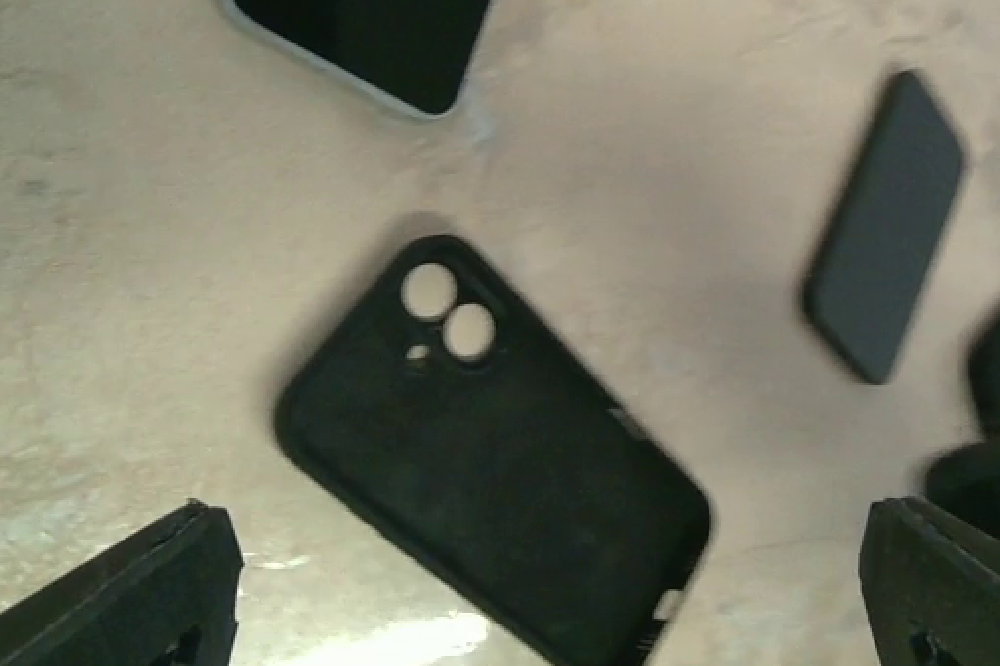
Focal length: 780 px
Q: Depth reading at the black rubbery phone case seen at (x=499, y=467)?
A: 232 mm
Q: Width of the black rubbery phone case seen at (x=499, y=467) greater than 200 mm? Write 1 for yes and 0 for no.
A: 0
